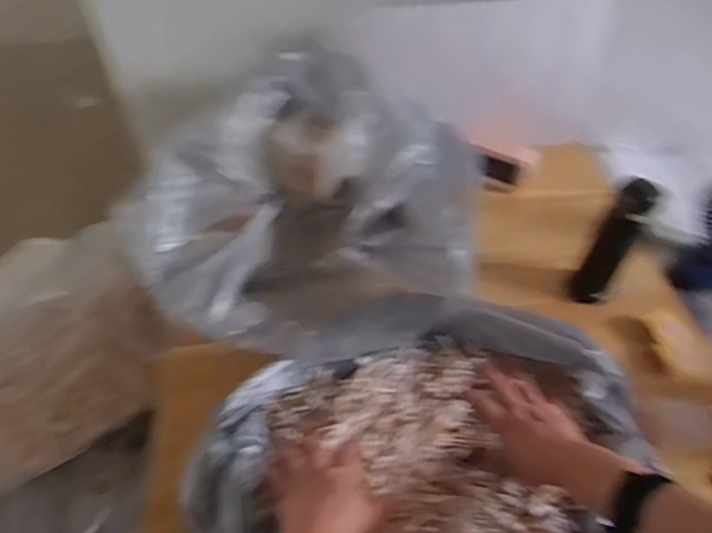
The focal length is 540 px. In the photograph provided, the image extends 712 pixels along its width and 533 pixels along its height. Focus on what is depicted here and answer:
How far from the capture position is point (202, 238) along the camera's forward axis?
730 millimetres

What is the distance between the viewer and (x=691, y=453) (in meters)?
0.666

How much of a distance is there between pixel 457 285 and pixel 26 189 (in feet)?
5.497

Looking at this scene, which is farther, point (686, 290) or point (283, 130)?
point (686, 290)

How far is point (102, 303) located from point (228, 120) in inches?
19.07

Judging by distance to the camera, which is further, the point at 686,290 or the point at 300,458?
the point at 686,290

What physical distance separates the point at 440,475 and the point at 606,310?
38.3 cm

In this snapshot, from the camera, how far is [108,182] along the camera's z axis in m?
1.934

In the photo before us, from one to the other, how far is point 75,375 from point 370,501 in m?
0.677

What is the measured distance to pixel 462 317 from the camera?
68.5 centimetres

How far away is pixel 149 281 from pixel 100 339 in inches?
14.62

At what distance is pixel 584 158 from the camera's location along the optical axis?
40.33 inches

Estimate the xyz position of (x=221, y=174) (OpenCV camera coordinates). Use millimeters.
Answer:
(-180, -123, 727)

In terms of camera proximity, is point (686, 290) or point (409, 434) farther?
point (686, 290)

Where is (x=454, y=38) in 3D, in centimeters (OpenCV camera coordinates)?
(20.8, -48.1, 112.8)

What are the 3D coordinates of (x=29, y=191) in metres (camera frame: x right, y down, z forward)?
(-1.070, -0.248, 1.811)

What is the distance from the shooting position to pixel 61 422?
3.137 feet

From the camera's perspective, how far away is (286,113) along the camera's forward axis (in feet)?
2.637

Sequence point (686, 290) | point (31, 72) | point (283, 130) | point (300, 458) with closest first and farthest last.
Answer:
point (300, 458) < point (283, 130) < point (686, 290) < point (31, 72)

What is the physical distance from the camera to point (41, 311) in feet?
3.114

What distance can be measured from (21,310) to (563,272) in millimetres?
913

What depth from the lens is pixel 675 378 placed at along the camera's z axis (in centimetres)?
75.0

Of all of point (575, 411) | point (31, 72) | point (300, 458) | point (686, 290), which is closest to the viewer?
point (300, 458)
